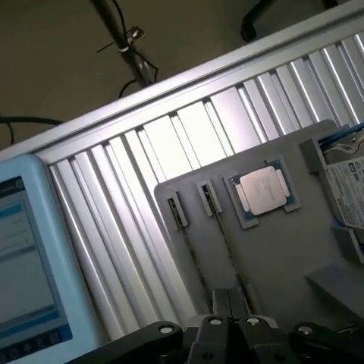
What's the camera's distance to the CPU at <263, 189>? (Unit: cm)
roughly 29.5 cm
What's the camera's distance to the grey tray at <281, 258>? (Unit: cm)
roughly 30.3 cm
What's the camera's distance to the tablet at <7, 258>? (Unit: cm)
roughly 29.9 cm
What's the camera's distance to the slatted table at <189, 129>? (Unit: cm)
roughly 32.6 cm
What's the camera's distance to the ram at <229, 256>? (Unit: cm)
roughly 30.6 cm
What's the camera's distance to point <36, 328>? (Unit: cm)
roughly 28.9 cm
